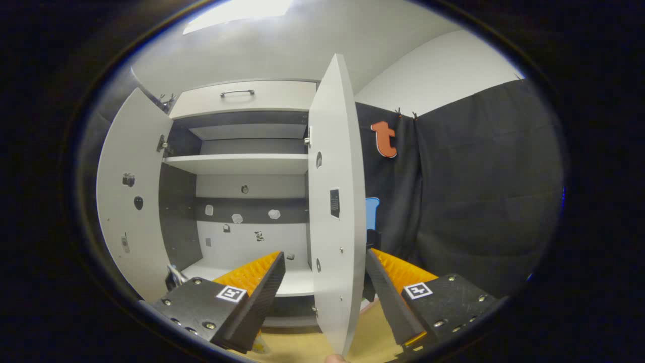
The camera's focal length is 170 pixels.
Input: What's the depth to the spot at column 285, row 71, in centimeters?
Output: About 120.6 cm.
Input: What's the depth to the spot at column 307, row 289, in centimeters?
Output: About 36.5 cm.
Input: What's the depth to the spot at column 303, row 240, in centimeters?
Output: About 65.1 cm.
